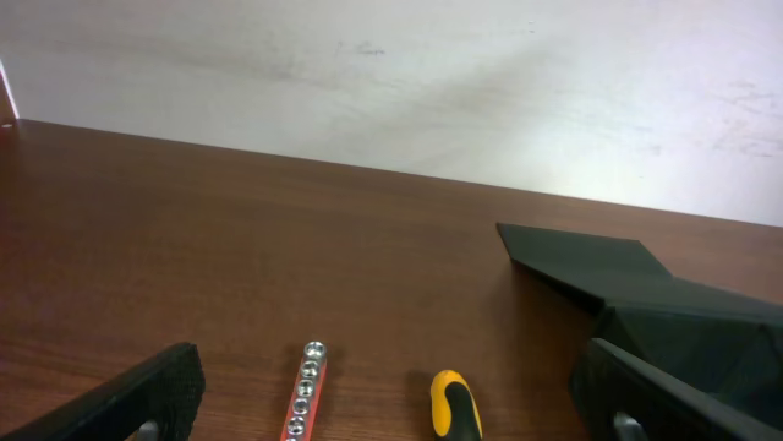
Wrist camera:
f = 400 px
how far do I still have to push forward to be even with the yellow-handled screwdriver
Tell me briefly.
Around 9.6 centimetres to go.
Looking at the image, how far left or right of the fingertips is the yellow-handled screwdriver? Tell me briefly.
Best guess: 3.9 centimetres right.
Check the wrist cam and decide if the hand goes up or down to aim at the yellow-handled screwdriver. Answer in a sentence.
It's down.
